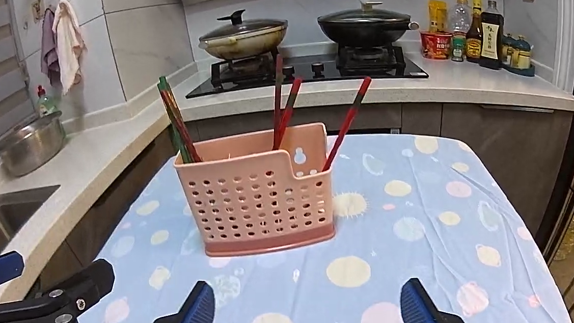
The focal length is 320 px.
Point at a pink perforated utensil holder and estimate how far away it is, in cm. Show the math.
Pixel: (253, 197)
Opposite edges: (189, 203), (330, 180)
Apparent span = √((330 - 189)² + (203 - 180)²) = 143 px
Real span ≈ 17.9 cm
Distance from the camera = focal length · real span / apparent span = 320 · 17.9 / 143 = 40.1 cm
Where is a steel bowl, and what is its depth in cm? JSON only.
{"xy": [46, 138], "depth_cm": 69.3}
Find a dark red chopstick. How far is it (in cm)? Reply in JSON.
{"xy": [366, 83], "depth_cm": 33.8}
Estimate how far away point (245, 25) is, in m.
0.940
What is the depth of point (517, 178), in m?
0.916
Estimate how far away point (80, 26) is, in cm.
67.2
